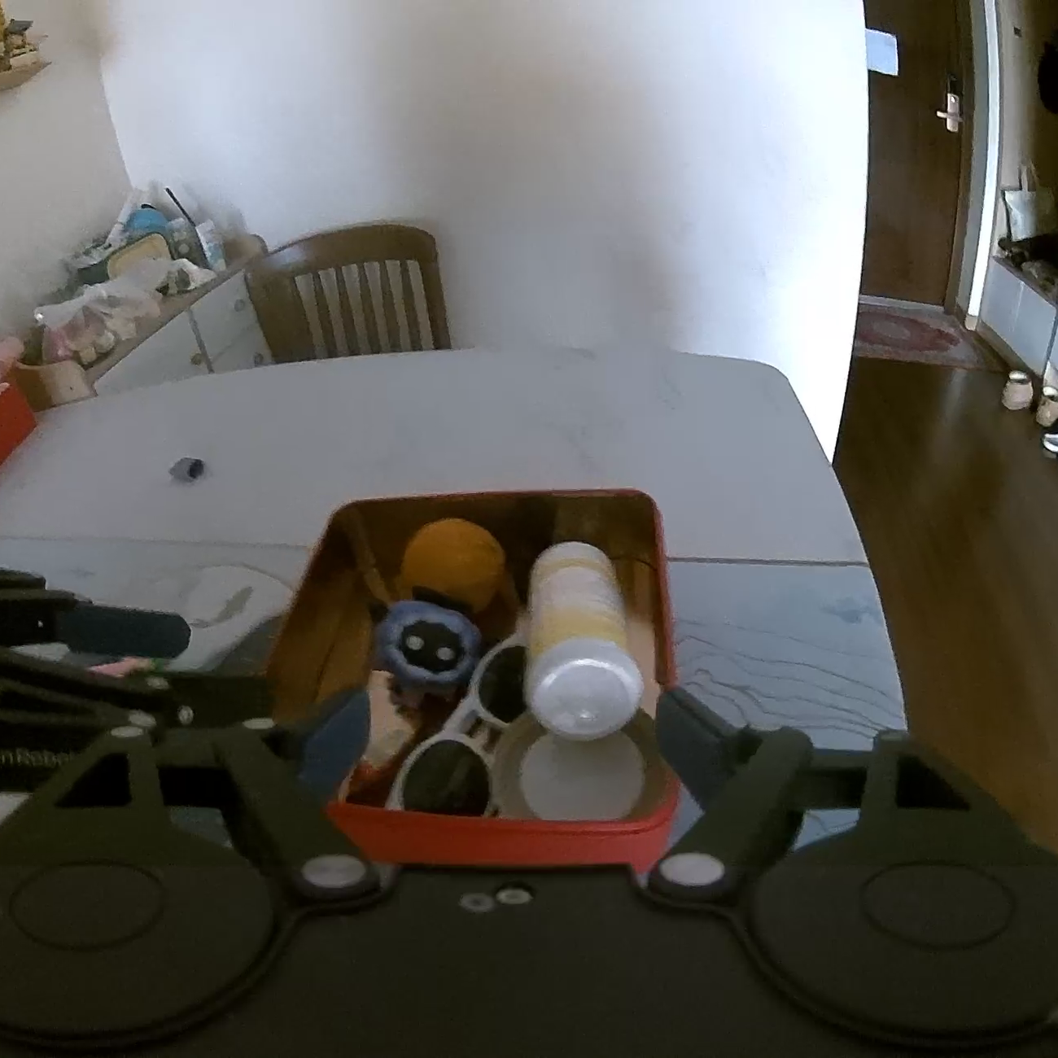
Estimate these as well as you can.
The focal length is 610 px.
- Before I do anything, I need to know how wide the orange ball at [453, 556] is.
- I'd say 54 mm.
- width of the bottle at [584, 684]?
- Looks like 39 mm.
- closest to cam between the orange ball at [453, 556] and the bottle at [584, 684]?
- That's the bottle.
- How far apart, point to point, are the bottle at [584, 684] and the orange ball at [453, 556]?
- They're about 115 mm apart.
